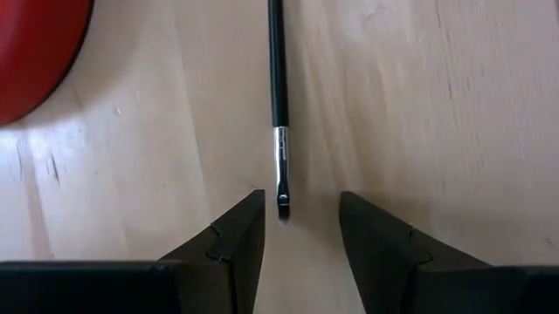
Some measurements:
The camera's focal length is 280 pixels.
up/down move to align with the thin dark-handled paintbrush located at (279, 87) (tool frame) - 45 millimetres up
the thin dark-handled paintbrush located at (279, 87) L/R - left
end effector to the thin dark-handled paintbrush located at (279, 87) axial - 9 millimetres
